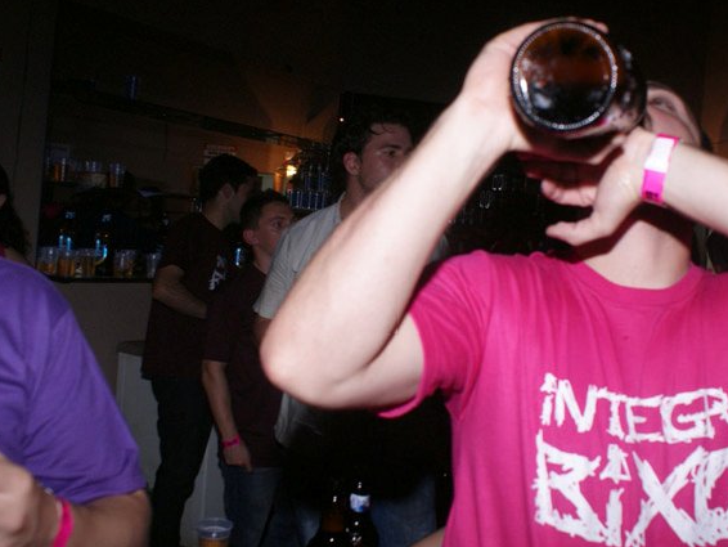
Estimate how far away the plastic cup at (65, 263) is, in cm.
293.0
